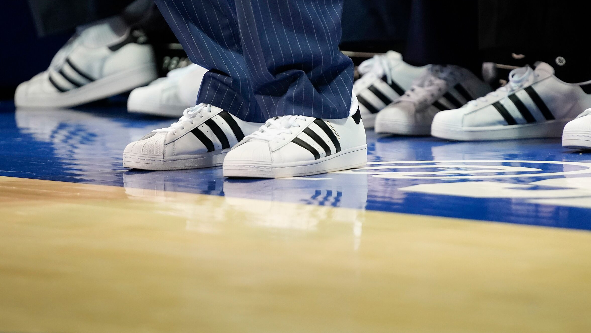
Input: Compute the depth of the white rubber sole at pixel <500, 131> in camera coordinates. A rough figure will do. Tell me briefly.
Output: Maybe 1.9 m.
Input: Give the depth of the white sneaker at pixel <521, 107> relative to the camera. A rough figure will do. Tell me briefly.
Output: Depth: 2.0 m.
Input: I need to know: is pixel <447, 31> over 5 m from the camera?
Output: nope
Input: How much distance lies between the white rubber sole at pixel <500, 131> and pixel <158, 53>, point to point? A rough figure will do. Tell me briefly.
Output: approx 0.9 m
